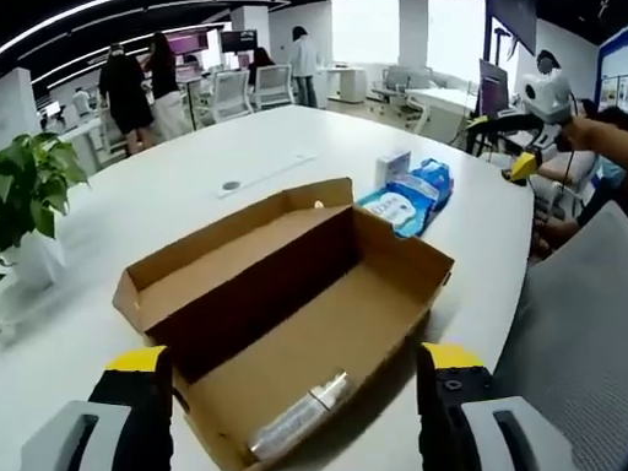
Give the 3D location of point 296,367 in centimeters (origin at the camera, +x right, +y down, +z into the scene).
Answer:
(-1.8, 14.3, 25.6)

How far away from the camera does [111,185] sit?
620 mm

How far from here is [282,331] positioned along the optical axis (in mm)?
290

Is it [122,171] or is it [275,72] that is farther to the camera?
[275,72]

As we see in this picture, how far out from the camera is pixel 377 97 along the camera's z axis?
15.137ft

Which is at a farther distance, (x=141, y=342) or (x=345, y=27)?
(x=345, y=27)

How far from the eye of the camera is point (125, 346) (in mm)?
253

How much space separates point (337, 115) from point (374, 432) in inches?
43.04

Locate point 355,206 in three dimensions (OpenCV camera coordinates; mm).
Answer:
(54, -37, 334)

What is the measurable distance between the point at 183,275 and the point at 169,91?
8.879ft

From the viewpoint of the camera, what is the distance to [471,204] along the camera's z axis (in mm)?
512

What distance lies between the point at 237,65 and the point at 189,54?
0.903m

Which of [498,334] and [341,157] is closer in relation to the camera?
[498,334]

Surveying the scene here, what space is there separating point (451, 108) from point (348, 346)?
7.358 feet

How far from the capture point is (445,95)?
2.080 metres

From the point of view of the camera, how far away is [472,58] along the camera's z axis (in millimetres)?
3174

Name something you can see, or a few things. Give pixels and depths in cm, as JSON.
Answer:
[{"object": "shoe box", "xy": [301, 313], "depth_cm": 31.1}]

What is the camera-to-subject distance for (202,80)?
280.5 centimetres
